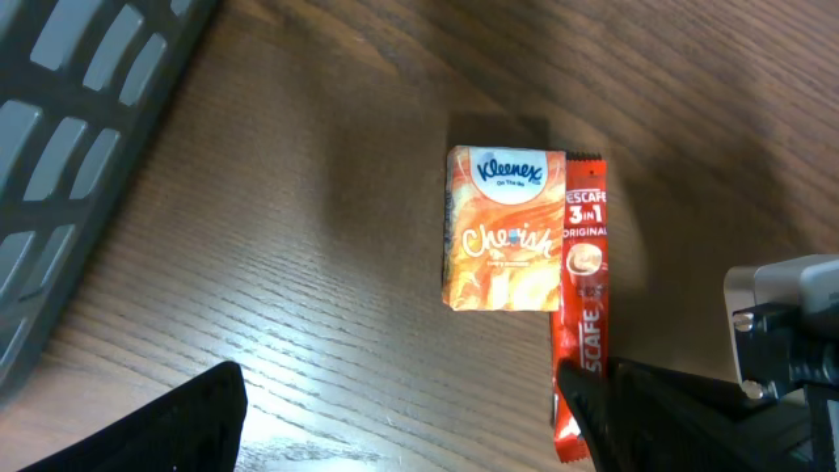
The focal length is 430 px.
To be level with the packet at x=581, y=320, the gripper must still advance 10.4 centimetres.
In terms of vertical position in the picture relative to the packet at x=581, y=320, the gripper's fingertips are further down.
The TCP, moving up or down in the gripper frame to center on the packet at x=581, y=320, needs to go 6.0 centimetres down.
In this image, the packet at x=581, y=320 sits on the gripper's right.
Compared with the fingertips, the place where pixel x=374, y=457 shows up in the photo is lower.
